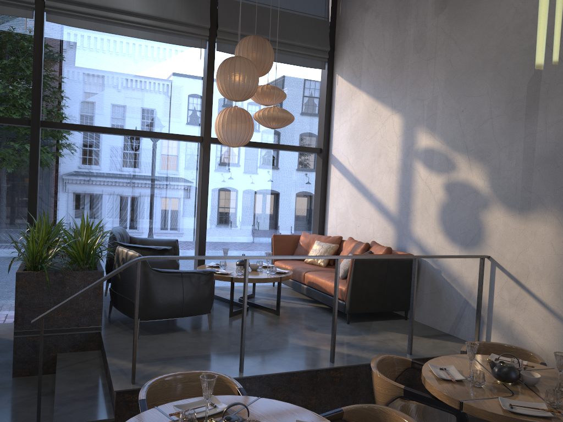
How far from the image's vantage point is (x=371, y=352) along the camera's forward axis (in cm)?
419

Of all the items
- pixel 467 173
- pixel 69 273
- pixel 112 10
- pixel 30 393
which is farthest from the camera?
pixel 112 10

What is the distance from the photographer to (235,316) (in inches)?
203

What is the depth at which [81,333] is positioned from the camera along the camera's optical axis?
171 inches

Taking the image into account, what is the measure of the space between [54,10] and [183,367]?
454 cm

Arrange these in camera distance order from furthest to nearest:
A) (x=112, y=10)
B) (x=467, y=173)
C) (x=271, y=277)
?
(x=112, y=10), (x=271, y=277), (x=467, y=173)

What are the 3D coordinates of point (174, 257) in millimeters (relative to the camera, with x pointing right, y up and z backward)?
(-728, -315, -3304)

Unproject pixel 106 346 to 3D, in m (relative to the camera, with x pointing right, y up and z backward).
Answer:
(-1.43, -1.11, -3.98)

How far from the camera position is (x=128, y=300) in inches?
169

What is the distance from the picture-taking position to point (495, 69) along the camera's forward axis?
4499mm

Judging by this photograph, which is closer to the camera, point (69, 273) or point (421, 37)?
point (69, 273)

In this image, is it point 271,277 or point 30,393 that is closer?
point 30,393

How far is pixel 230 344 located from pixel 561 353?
249cm

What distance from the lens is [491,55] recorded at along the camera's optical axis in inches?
179

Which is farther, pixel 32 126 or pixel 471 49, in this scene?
pixel 32 126

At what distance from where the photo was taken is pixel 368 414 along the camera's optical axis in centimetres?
262

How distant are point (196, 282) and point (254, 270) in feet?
3.99

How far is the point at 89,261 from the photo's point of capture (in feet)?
14.7

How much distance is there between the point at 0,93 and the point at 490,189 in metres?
5.50

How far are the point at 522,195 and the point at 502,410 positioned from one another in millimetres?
2143

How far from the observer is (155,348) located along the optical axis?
13.1 ft

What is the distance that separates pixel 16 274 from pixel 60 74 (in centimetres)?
293

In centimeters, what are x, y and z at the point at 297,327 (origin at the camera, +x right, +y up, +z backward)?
(16, -116, -484)
